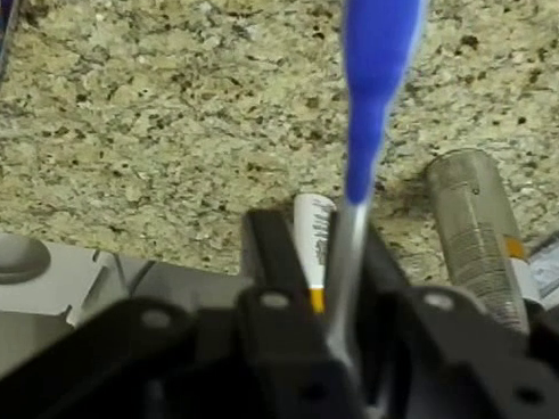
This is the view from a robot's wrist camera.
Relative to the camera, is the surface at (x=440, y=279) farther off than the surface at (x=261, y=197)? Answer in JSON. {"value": true}
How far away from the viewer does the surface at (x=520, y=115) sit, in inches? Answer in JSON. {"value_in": 24.1}
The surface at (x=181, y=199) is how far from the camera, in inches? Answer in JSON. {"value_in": 25.5}
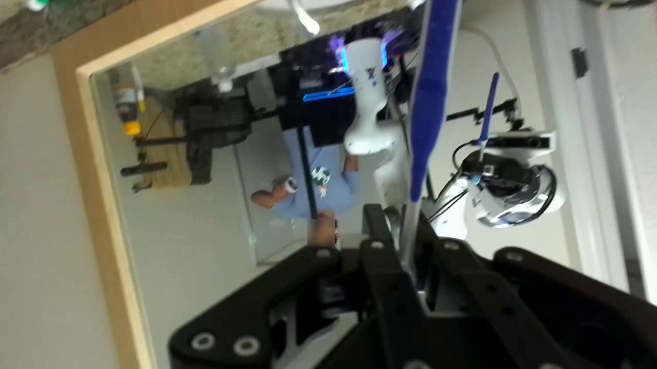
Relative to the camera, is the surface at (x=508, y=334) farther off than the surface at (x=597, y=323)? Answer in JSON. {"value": false}
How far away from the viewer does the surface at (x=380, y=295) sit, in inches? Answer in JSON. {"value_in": 3.7}
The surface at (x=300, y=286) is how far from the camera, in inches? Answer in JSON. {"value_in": 4.1}
